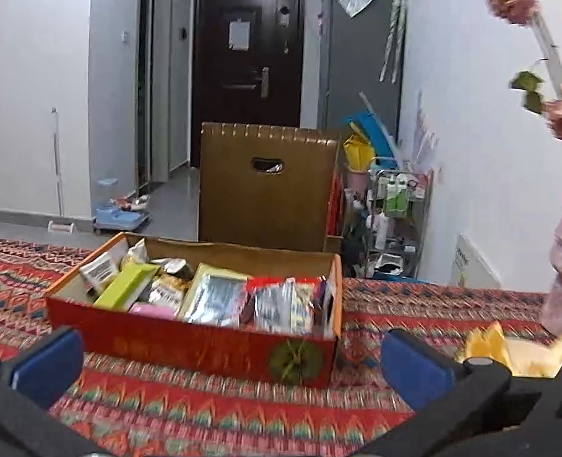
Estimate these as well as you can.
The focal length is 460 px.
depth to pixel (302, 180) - 1.26 m
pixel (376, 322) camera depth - 0.60 m
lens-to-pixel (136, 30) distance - 3.21 m
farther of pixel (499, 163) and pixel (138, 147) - pixel (138, 147)
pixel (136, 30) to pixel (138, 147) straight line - 0.98 m
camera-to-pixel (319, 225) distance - 1.27 m
